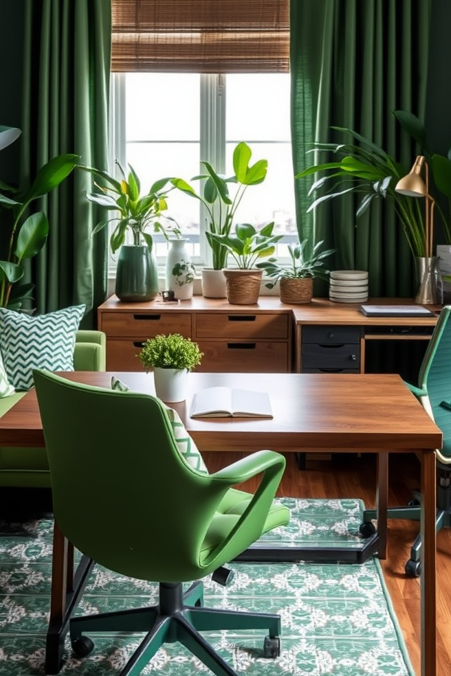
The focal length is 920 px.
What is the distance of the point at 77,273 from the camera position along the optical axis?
4742mm

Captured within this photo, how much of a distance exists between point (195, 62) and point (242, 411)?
2.79m

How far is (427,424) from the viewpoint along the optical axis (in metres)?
2.48

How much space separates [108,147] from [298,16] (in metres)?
1.19

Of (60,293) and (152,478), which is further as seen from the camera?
(60,293)

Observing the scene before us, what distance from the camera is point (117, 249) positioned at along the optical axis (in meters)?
4.60

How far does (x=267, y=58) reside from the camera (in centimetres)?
480

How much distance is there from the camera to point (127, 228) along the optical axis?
4.81 m

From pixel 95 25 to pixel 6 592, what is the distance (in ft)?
9.65

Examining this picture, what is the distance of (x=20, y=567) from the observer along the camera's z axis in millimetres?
3226

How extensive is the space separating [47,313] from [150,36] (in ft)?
5.12

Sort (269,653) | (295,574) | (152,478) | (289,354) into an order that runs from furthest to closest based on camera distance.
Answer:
1. (289,354)
2. (295,574)
3. (269,653)
4. (152,478)

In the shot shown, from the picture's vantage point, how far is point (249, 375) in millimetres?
3118

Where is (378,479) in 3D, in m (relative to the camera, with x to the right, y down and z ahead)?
(0.54, 0.50, 3.26)

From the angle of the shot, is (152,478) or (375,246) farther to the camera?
(375,246)

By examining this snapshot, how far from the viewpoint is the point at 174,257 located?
473cm

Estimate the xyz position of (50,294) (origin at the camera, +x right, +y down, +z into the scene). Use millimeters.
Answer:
(-923, -230, 4809)

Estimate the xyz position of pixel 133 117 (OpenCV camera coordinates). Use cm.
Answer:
(-50, -120, 497)

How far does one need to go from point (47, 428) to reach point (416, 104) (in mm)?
3115

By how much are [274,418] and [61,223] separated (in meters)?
2.57

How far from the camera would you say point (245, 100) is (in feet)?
16.2

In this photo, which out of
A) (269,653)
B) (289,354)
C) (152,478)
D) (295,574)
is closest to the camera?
(152,478)

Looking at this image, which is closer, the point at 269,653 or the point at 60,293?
the point at 269,653
